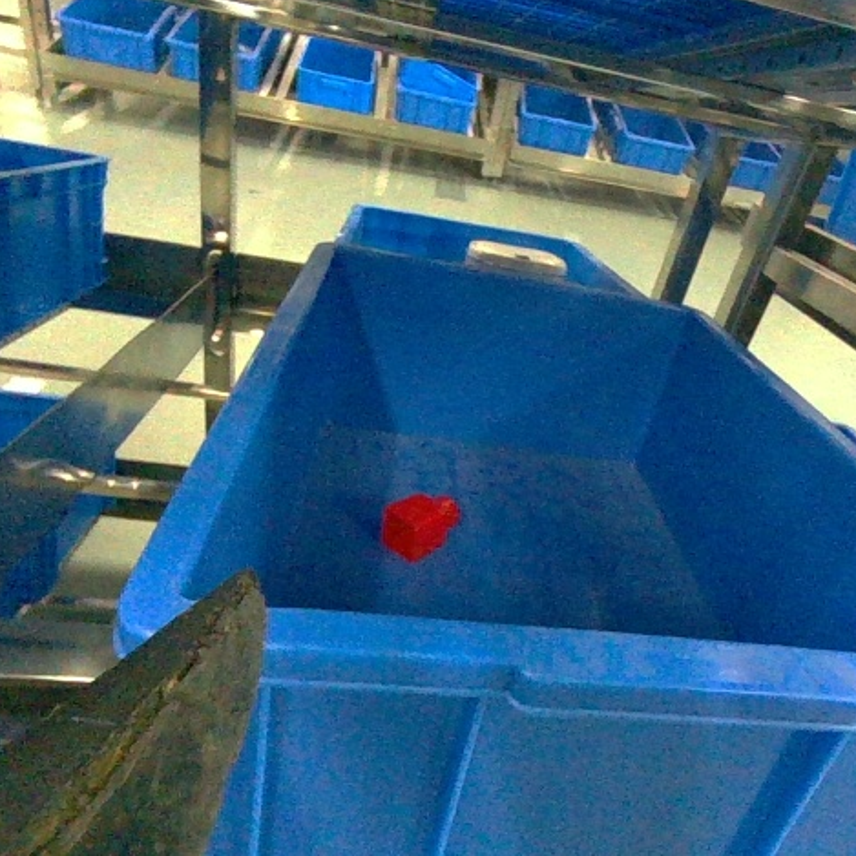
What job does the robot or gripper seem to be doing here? It seems to be picking an item out of a bin or placing one into it.
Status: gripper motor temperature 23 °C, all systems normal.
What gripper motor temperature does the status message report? 23 °C
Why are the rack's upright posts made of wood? The posts aren't wood; they look like shiny metal.
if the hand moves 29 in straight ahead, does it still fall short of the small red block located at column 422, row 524 No.
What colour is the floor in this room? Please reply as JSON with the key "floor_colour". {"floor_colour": "pale cream"}
